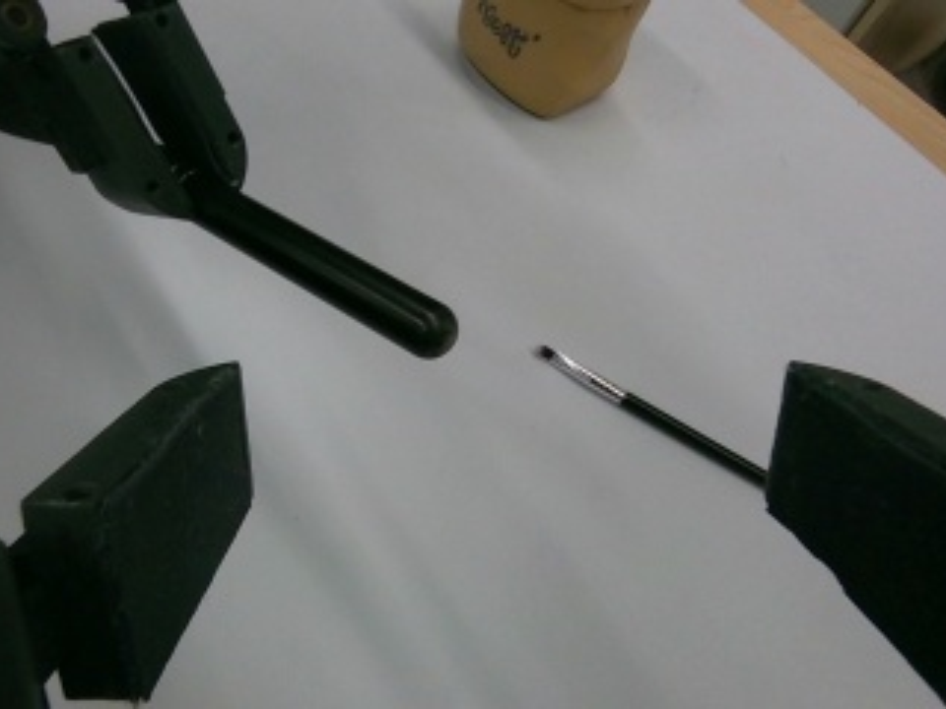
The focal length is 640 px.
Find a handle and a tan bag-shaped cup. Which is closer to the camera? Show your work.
Handle: at (397, 311), depth ≈ 12.8 cm
Tan bag-shaped cup: at (542, 45), depth ≈ 28.3 cm
Depths: 12.8 < 28.3
Closer: handle
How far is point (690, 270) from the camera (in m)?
0.283
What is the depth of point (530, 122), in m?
0.312
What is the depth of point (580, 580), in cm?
20.4
